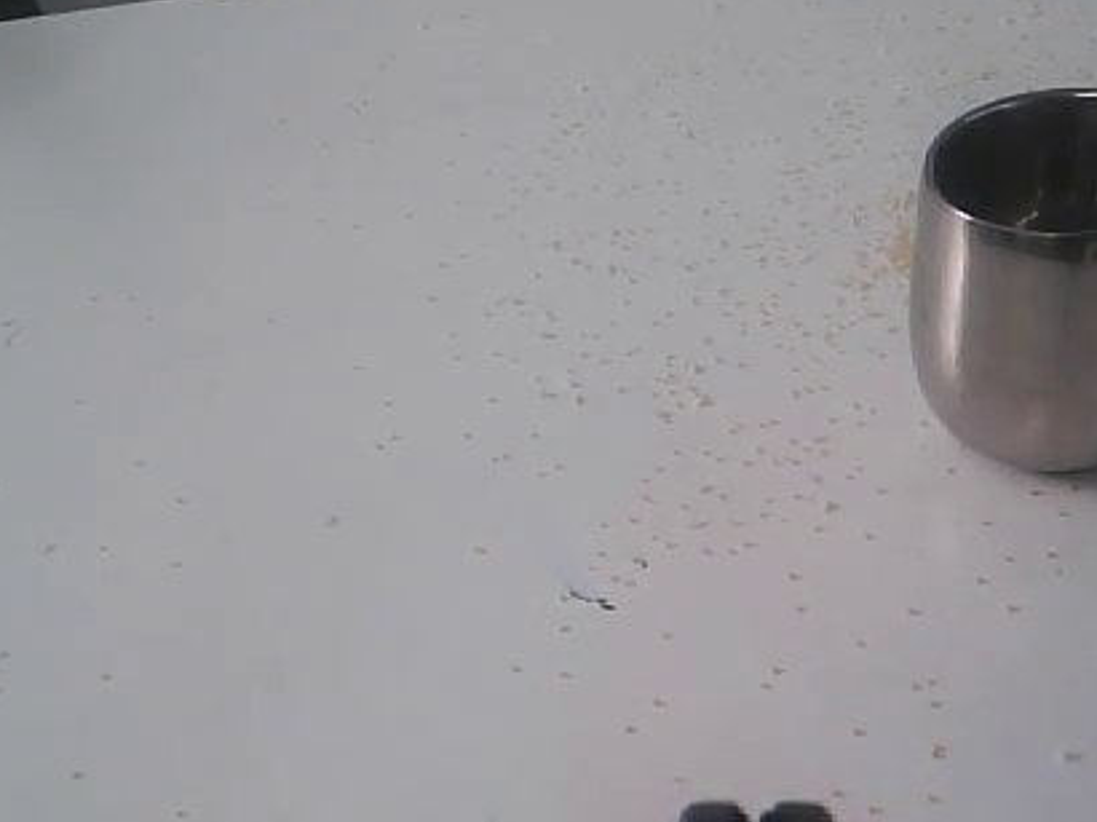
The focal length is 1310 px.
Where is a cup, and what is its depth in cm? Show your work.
Pixel: (1068, 204)
Edge pixels: (1053, 471), (1075, 88)
Size in pixels = √((1075 - 1053)² + (471 - 88)²) = 384 px
Real size ≈ 9.3 cm
Distance = focal length · real size / size in pixels = 1310 · 9.3 / 384 = 31.7 cm
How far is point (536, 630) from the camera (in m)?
0.320
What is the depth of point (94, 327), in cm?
43.9
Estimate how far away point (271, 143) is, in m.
0.519
